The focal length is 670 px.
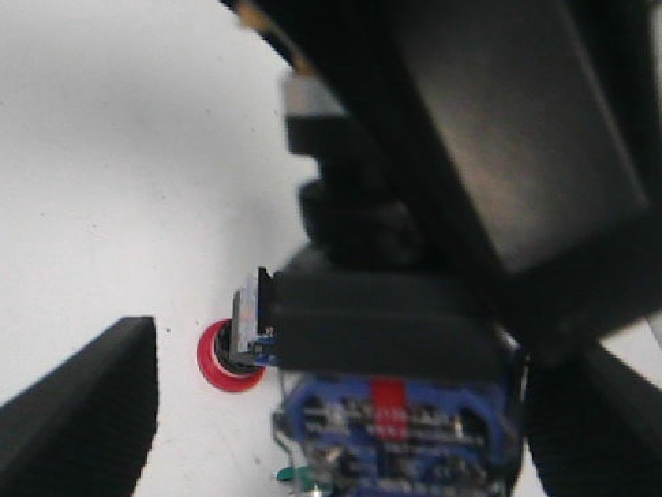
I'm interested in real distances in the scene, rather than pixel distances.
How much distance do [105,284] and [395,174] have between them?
27.3 cm

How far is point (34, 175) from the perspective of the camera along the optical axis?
1.086 feet

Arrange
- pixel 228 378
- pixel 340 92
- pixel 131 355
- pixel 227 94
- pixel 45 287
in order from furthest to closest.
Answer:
pixel 227 94 → pixel 228 378 → pixel 45 287 → pixel 131 355 → pixel 340 92

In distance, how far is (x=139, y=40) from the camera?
1.269 feet

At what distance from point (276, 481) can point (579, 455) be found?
26.5 centimetres

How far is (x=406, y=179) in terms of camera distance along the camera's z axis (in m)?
0.082

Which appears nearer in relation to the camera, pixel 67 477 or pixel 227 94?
pixel 67 477

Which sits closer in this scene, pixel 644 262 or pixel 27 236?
pixel 644 262

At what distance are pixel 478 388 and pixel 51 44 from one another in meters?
0.334

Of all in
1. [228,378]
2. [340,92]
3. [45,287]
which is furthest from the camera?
[228,378]

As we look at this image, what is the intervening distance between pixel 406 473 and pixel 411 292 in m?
0.037

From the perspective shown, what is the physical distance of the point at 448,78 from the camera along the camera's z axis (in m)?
0.073

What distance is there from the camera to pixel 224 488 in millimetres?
329

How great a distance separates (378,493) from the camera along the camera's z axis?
12.5 cm

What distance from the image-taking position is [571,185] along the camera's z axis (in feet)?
0.257

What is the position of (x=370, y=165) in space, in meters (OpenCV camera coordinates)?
(0.006, -0.013, 0.102)

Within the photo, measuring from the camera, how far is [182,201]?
0.362 meters

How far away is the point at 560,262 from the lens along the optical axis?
0.084 metres

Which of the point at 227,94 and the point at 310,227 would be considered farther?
the point at 227,94

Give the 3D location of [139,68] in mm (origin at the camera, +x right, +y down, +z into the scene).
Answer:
(-109, -102, 380)

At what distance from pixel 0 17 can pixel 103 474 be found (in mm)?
329

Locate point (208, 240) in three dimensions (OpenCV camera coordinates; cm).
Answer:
(-6.6, -0.4, 36.1)
